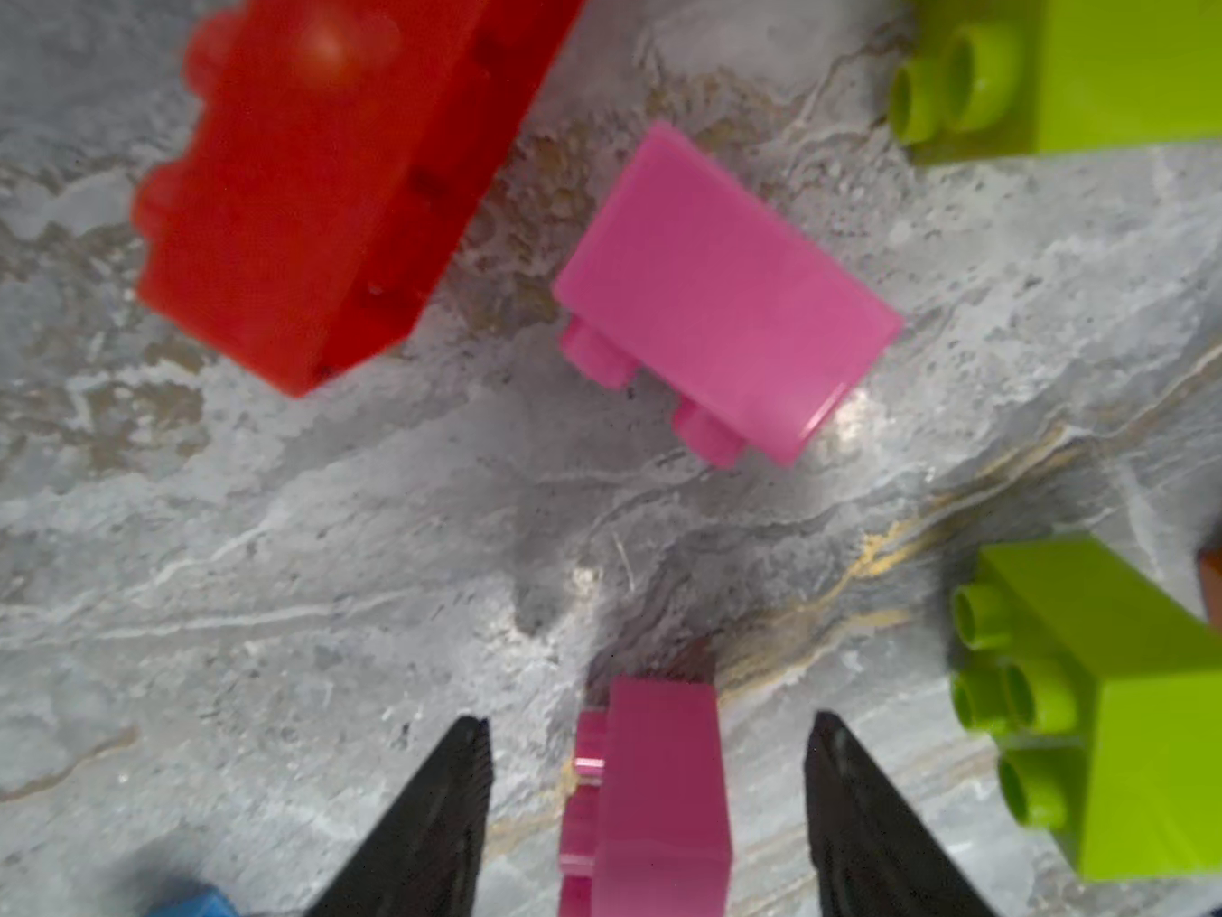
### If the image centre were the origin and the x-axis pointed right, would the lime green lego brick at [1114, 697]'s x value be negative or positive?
positive

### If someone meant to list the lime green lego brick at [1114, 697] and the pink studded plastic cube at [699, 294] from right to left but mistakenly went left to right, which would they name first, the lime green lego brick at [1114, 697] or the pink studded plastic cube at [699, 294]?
the pink studded plastic cube

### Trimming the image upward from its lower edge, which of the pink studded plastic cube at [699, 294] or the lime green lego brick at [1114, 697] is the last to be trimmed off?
the pink studded plastic cube

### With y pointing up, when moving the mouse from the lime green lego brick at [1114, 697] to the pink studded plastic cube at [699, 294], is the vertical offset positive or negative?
positive

